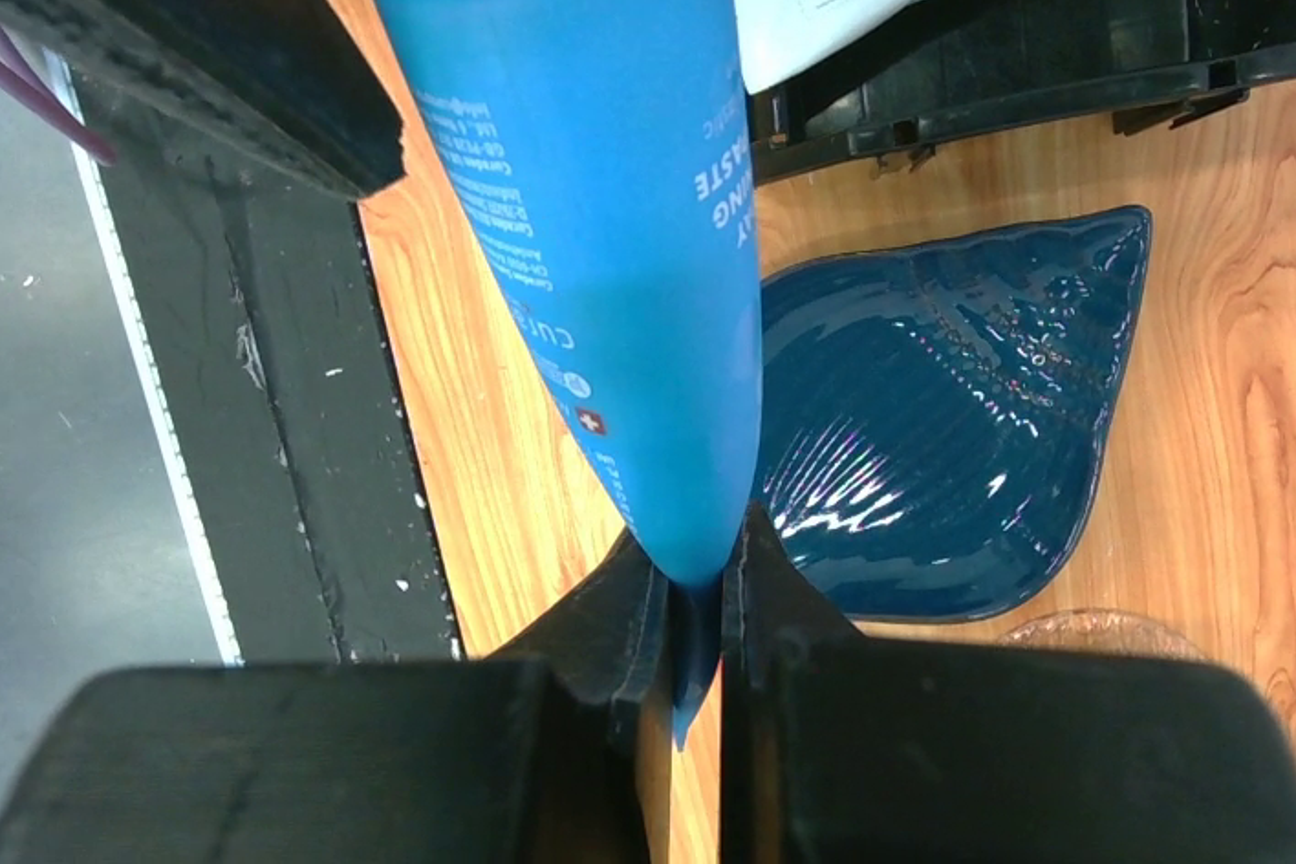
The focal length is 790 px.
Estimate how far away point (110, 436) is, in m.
0.385
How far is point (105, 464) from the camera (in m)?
0.388
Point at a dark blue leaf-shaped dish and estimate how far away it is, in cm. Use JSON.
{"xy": [943, 343], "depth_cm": 30.0}
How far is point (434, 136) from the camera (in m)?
0.068
